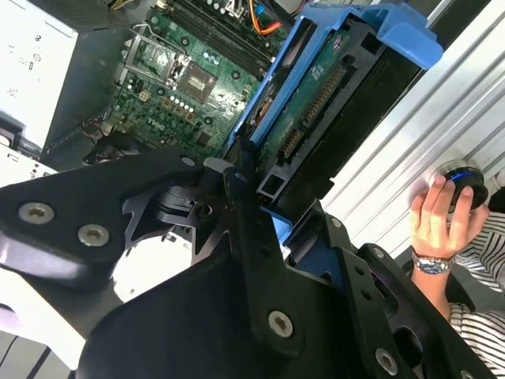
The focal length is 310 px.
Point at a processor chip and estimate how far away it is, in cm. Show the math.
Position in the image: (197, 83)
Opposite edges: (184, 74), (210, 91)
Span in pixels = √((210 - 184)² + (91 - 74)²) = 31 px
Real span ≈ 4.1 cm
Distance from the camera = focal length × real span / span in pixels = 310 × 4.1 / 31 = 41.0 cm
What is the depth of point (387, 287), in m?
0.11
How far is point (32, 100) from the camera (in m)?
0.30
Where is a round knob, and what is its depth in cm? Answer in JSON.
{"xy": [458, 171], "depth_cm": 45.5}
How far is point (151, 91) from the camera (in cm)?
42.7
